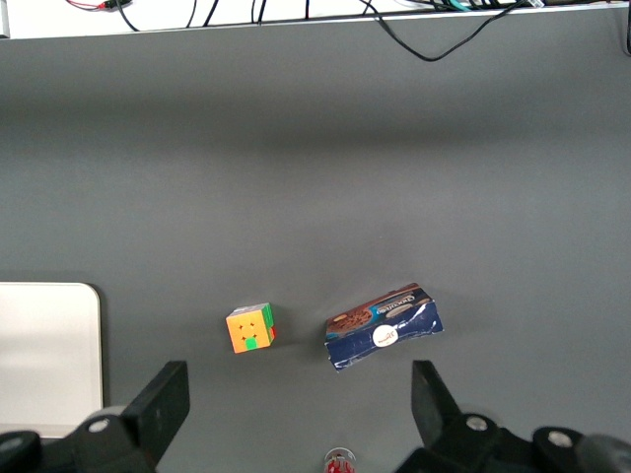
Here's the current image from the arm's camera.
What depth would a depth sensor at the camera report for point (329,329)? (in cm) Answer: 58.7
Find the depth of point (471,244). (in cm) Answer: 62.3
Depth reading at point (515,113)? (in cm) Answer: 61.1
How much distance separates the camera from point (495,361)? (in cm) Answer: 63.3
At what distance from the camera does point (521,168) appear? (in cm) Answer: 61.6
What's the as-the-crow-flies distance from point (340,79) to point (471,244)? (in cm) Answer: 33.3
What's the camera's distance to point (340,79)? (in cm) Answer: 61.2
